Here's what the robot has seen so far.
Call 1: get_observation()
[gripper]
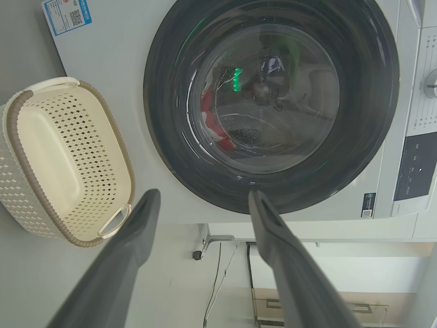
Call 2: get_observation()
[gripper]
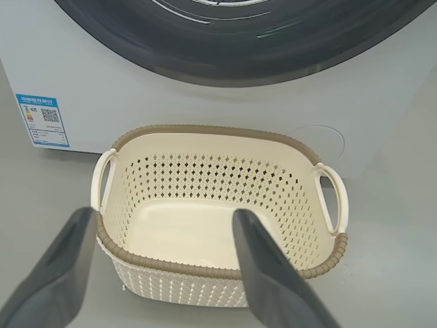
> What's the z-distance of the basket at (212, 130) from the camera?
around 459 millimeters
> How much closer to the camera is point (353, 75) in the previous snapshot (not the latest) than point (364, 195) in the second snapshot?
223 millimeters
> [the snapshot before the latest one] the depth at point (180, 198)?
around 556 millimeters
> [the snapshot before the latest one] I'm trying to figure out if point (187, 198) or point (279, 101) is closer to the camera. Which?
point (279, 101)
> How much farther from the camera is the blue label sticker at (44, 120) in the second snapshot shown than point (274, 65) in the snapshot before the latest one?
69 millimeters
